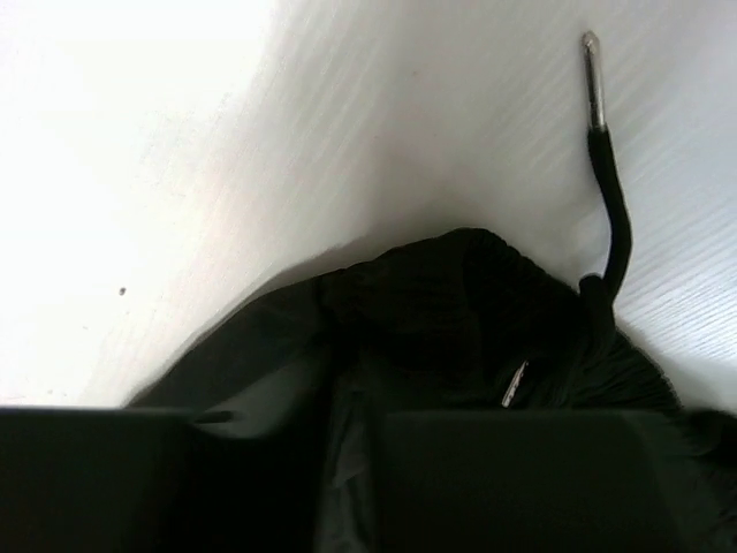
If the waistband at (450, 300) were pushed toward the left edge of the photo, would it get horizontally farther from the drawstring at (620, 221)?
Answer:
yes
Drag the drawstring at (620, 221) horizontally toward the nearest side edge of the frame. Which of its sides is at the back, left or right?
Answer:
left
